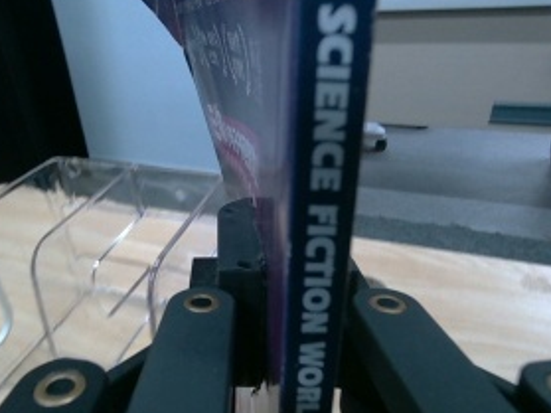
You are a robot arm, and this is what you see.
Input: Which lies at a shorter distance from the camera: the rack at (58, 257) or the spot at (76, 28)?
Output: rack at (58, 257)
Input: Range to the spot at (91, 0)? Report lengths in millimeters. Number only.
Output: 1511
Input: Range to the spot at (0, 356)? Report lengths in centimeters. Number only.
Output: 34.2
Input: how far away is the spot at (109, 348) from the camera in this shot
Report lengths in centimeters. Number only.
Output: 34.8
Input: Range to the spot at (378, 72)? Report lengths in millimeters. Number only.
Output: 1384
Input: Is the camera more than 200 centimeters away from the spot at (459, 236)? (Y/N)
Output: N
